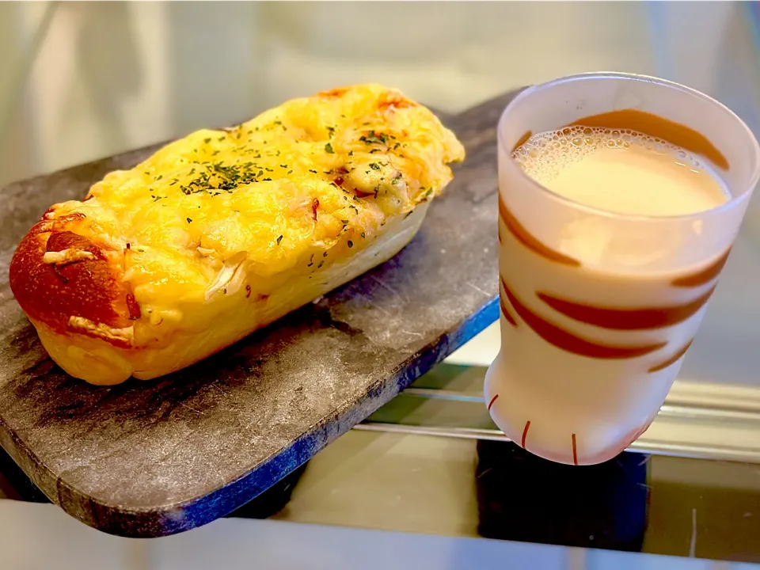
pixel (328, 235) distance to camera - 35.2 cm.
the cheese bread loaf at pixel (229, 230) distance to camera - 33.9 cm.
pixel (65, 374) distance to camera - 35.1 cm.
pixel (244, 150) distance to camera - 38.6 cm.
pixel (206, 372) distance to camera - 35.6 cm.
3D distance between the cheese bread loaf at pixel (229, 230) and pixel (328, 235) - 3.2 cm.
